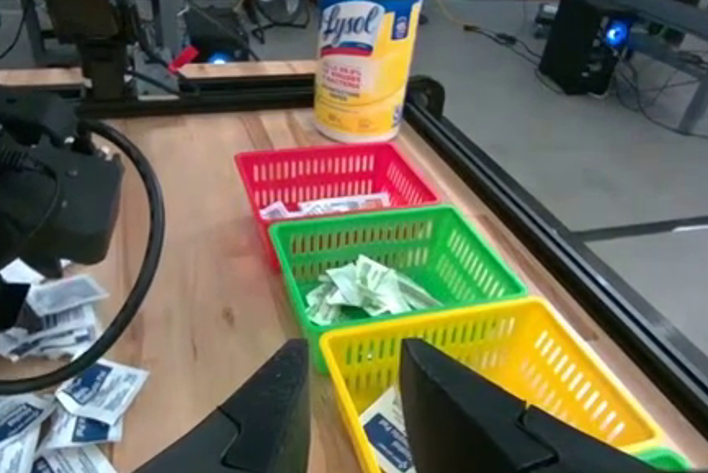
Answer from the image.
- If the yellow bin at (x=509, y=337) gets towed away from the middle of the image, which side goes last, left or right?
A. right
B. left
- B.
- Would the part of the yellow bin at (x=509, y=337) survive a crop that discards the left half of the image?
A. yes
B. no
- A.
